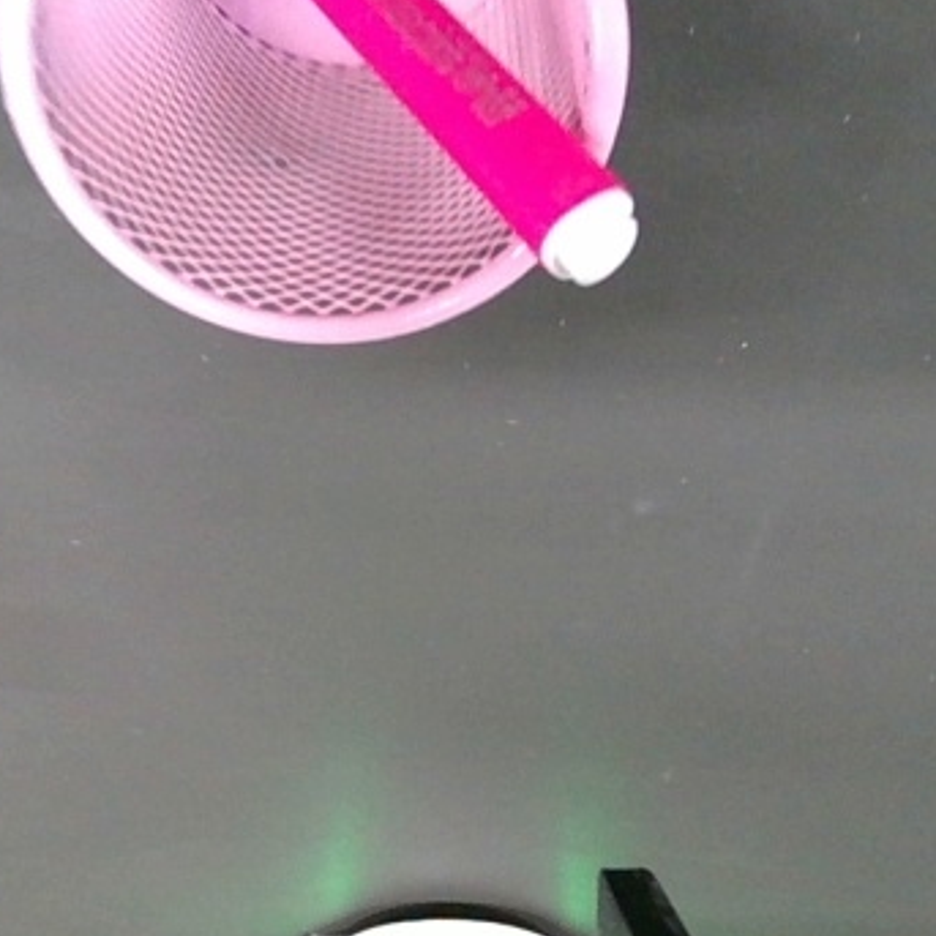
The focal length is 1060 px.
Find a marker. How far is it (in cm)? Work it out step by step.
Position in the image: (424, 72)
Edge pixels: (402, 99), (474, 37)
Size in the image = sqrt((474 - 402)^2 + (99 - 37)^2) = 95 px
Physical size ≈ 1.4 cm
Depth = focal length * physical size / size in the image = 1060 * 1.4 / 95 = 15.6 cm
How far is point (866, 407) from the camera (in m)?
0.316
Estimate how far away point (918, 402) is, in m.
0.314
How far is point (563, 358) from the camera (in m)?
0.308
